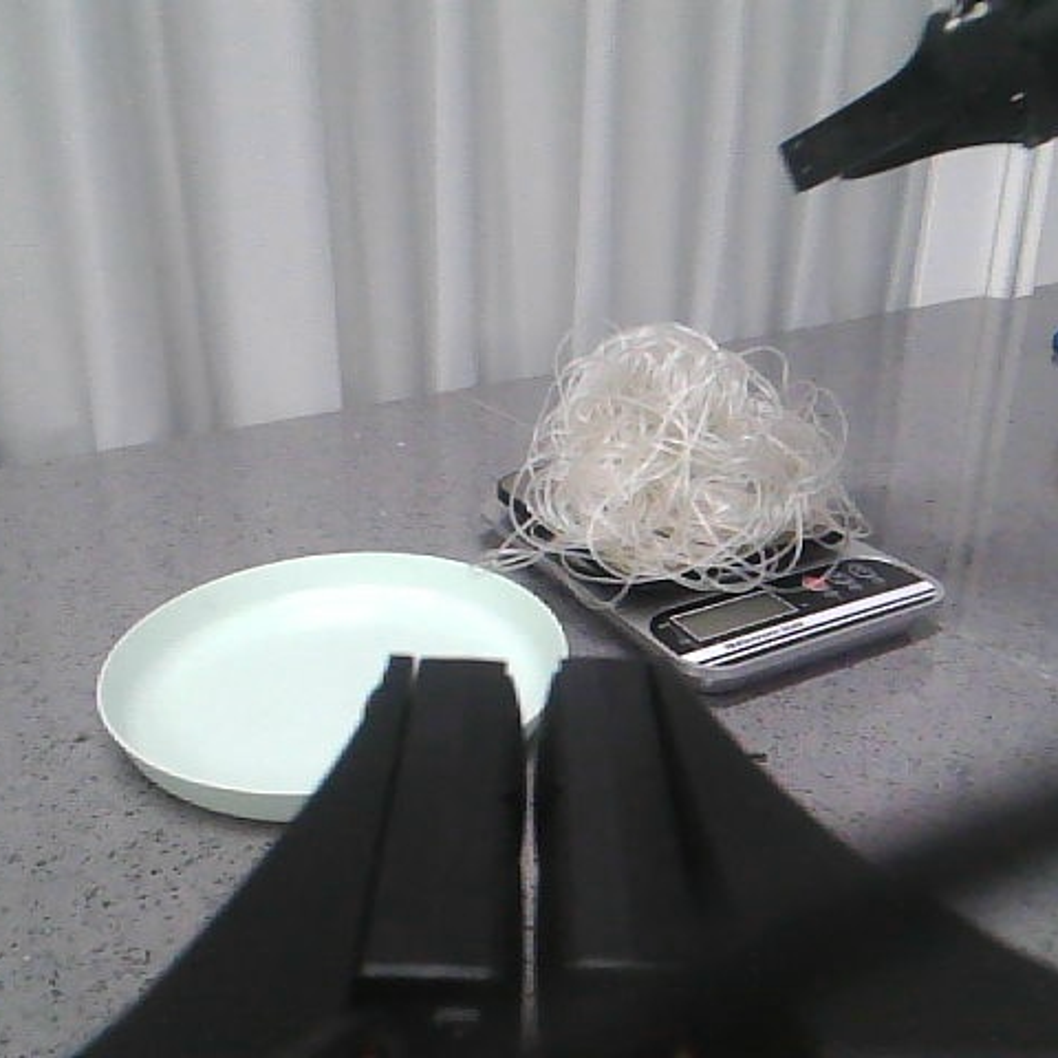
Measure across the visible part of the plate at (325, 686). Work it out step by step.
Physical span ~ 18.1 cm
Edge pixels: (122, 747), (539, 597)
Span in the image = sqrt((539 - 122)**2 + (747 - 597)**2) = 443 px
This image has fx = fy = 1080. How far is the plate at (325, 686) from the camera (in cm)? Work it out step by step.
Distance from the camera = focal length * physical span / span in the image = 1080 * 18.1 / 443 = 44.1 cm
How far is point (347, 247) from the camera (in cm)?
82.4
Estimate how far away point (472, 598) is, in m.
0.507
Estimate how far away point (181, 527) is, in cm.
61.4
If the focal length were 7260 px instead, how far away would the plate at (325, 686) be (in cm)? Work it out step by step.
Distance from the camera = focal length * physical span / span in the image = 7260 * 18.1 / 443 = 296.6 cm
